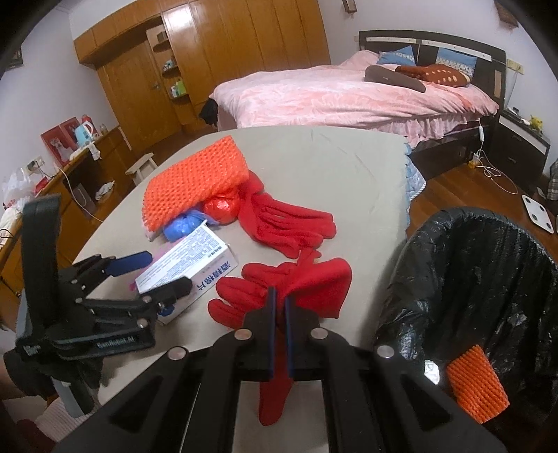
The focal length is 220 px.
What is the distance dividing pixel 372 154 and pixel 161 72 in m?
3.487

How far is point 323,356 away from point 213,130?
2.945 m

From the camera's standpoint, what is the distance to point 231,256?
0.205 m

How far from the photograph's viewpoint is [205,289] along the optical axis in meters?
0.199

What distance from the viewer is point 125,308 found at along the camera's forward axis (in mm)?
111

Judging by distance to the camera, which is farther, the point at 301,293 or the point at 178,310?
the point at 178,310

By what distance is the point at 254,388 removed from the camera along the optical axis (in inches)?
5.16

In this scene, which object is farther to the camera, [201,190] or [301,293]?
[201,190]

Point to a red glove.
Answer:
(307, 282)

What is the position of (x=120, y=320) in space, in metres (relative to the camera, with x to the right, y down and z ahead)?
(-0.102, 0.053, 0.102)

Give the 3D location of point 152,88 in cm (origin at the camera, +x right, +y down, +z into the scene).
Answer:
(-206.0, -243.5, 240.1)

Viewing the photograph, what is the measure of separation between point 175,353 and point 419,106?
108.2 cm

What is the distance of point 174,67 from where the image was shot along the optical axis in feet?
6.729

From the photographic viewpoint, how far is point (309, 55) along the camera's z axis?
8.122ft

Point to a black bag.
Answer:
[488,279]

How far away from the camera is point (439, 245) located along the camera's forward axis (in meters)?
0.156

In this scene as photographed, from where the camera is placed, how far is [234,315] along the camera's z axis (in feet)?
0.477

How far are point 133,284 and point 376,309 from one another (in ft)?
0.830

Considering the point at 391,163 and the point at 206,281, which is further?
the point at 391,163
